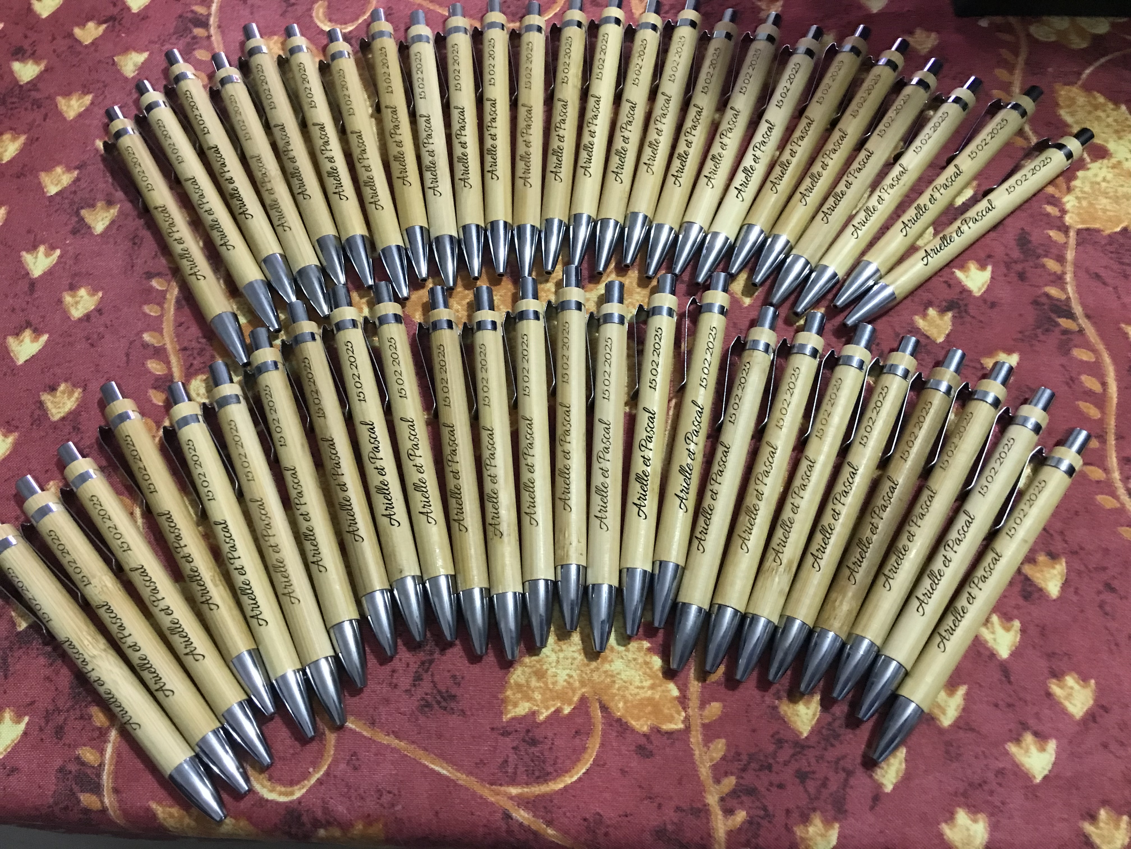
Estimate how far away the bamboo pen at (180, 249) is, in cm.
36.7
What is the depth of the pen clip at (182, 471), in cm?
33.0
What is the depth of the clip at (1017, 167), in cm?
37.1
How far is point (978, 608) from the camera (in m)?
0.304
